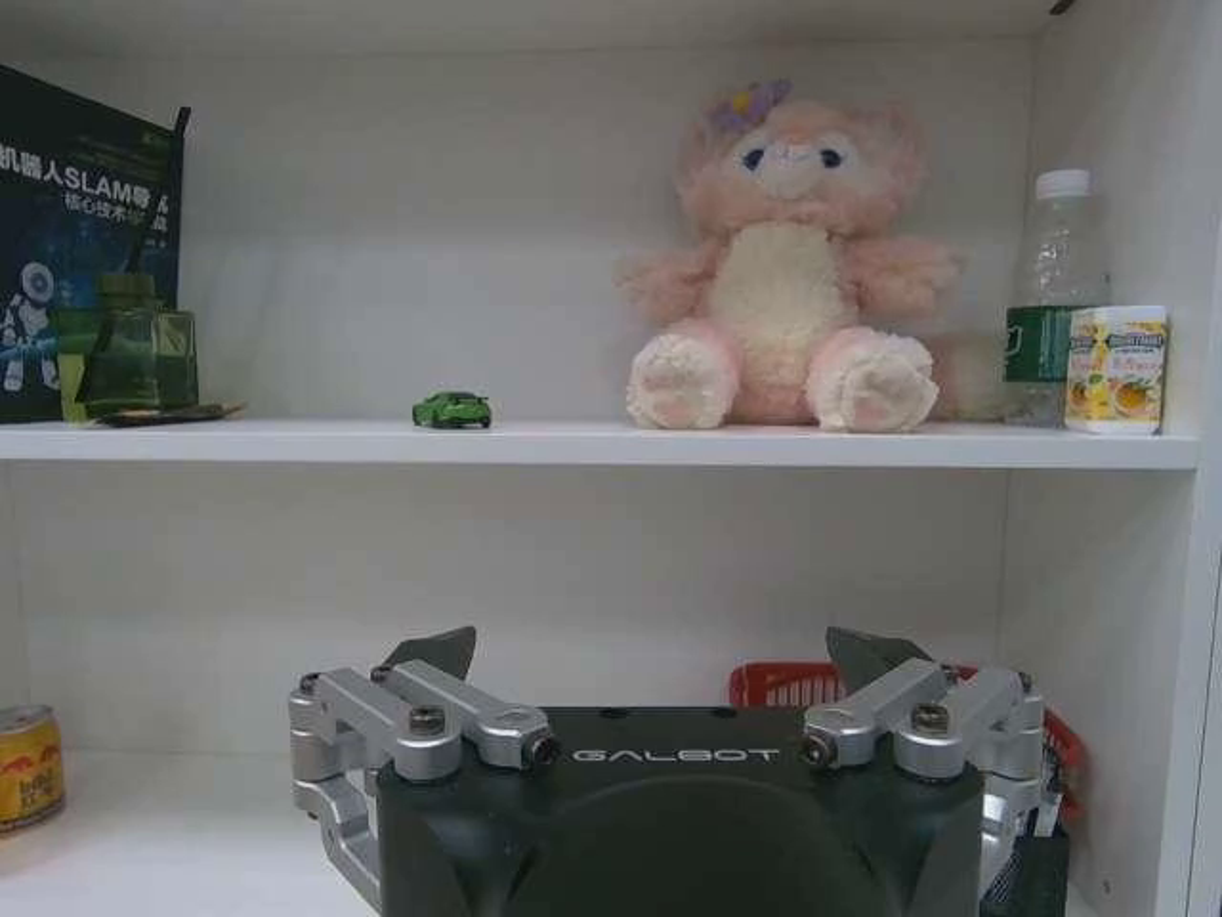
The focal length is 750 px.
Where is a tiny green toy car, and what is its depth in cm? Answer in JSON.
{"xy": [447, 409], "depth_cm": 49.6}
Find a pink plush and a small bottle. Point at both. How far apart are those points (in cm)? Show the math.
Pink plush: pixel (795, 190), depth ≈ 54.7 cm
Small bottle: pixel (1062, 276), depth ≈ 51.8 cm
Difference across the image ≈ 19.3 cm
Depth difference = 54.7 - 51.8 = 2.9 cm
Distance = √(difference across the image² + depth difference²) = √(19.3² + 2.9²) = 19.5 cm
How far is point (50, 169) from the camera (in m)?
0.572
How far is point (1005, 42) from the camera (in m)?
0.631
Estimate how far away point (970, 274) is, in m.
0.655
